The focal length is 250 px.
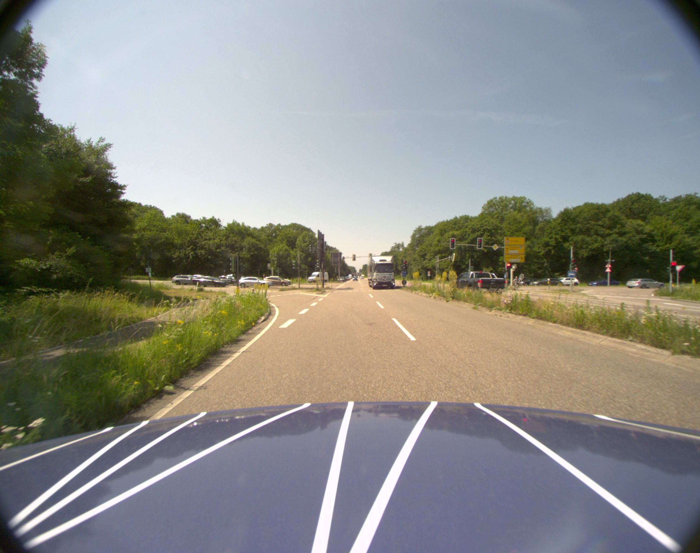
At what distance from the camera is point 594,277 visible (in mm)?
57110

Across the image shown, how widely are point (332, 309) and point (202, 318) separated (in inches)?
273

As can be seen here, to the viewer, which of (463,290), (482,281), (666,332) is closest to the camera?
(666,332)

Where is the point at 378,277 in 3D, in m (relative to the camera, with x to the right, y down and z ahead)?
(3.00, -0.24, 27.40)

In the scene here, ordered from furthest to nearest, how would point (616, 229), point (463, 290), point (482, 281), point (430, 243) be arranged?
point (430, 243) > point (616, 229) > point (482, 281) > point (463, 290)

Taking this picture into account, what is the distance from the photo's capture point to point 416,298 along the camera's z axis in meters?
16.2

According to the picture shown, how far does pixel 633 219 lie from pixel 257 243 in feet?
296

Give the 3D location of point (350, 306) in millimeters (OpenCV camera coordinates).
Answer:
(-30, 1488, 13500)

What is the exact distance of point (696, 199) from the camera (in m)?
64.8

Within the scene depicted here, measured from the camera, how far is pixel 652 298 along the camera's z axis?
21.6 metres

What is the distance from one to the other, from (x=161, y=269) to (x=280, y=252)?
27.1 m

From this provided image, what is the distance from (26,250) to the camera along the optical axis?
37.8ft

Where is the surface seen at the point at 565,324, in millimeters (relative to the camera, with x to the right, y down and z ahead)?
(5426, 1149, 6218)

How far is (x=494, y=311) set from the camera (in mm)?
9237

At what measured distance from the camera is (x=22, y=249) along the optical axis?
37.4 feet

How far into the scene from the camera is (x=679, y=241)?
52.6 m

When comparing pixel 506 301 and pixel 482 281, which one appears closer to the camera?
pixel 506 301

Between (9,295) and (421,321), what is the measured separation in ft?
56.3

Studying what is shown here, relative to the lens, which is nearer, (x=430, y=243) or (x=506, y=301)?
(x=506, y=301)

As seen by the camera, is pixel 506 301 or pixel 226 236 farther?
pixel 226 236

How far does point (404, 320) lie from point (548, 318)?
4127 millimetres

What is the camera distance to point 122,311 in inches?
442

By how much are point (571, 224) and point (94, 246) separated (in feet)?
262
